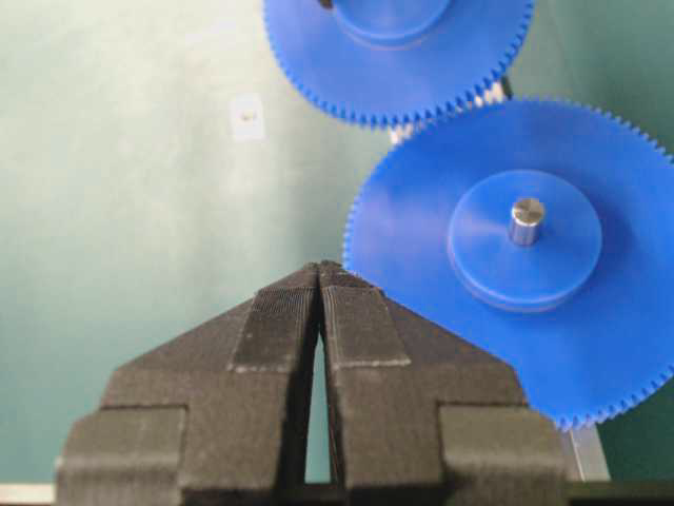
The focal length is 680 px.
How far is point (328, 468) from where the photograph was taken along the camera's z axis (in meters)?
0.30

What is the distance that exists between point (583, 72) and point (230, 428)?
0.35m

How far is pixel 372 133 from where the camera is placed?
1.239 feet

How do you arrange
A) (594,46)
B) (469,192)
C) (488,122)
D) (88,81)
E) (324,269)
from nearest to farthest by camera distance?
(324,269)
(469,192)
(488,122)
(594,46)
(88,81)

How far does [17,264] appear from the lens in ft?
1.25

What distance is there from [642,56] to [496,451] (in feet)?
1.18

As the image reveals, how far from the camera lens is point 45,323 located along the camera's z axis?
14.28 inches

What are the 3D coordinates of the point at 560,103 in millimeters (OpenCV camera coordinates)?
(101, -71, 302)

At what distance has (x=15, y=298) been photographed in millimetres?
372

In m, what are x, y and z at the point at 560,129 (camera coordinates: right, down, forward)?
(0.099, -0.059, 0.297)

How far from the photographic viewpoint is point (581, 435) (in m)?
0.27

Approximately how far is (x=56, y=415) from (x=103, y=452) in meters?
0.29

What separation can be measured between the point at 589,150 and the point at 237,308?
0.714ft

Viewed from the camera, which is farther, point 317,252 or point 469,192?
point 317,252

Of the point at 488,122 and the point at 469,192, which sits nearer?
the point at 469,192

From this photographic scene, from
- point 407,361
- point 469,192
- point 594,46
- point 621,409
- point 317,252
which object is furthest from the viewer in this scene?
point 594,46

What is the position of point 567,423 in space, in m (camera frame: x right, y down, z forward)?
(0.088, 0.059, 0.255)

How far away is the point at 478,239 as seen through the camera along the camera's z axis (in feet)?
0.90

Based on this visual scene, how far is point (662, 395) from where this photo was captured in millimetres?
297

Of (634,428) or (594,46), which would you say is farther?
(594,46)

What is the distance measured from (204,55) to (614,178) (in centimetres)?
26.0

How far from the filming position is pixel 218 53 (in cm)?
42.4

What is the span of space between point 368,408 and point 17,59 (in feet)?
1.49
